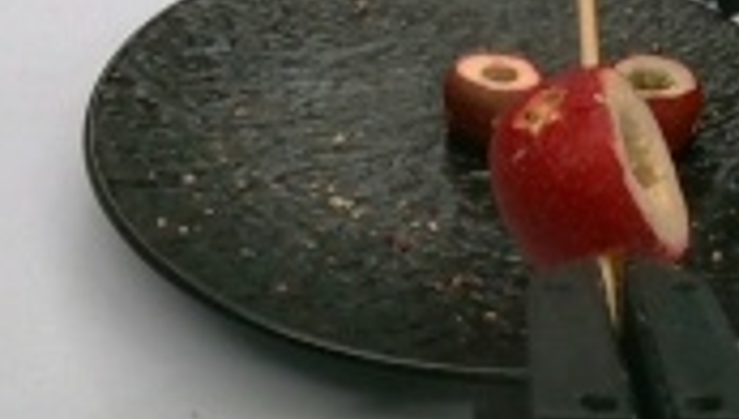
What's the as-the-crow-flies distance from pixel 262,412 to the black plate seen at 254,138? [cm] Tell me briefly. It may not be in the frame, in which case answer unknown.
Somewhere around 9 centimetres.
